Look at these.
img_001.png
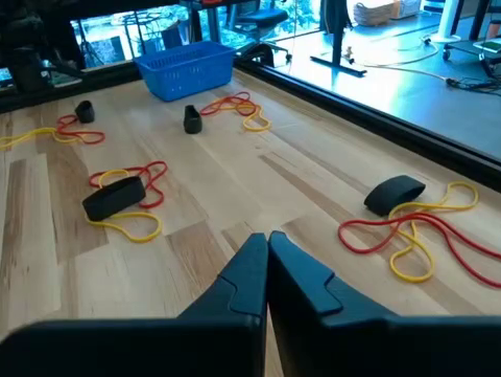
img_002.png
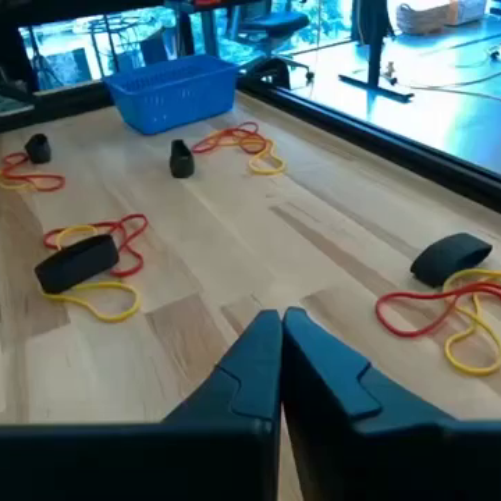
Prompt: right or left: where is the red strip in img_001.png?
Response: right

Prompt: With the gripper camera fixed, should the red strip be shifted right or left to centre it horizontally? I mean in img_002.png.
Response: left

